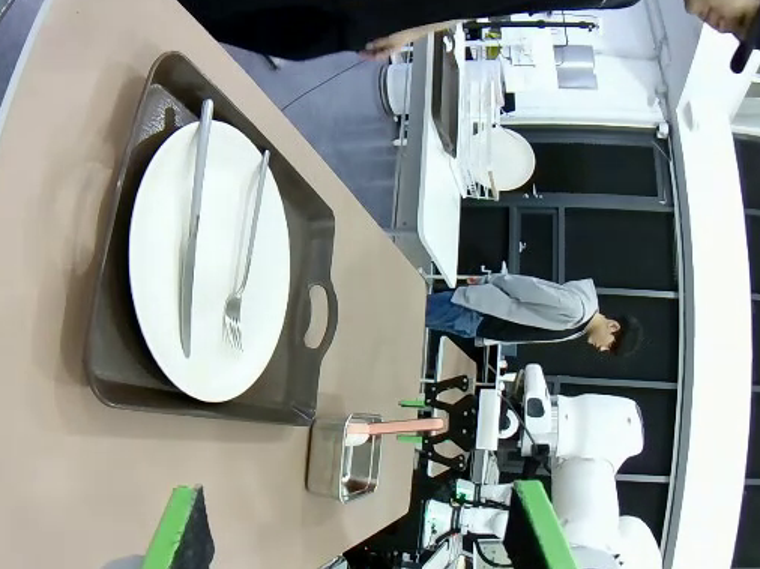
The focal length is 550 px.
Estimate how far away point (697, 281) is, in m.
3.631
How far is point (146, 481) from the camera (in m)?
0.428
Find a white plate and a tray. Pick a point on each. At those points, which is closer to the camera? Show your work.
White plate: at (218, 374), depth ≈ 49.4 cm
Tray: at (123, 374), depth ≈ 39.9 cm
Depths: 39.9 < 49.4
Closer: tray
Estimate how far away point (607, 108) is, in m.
3.989
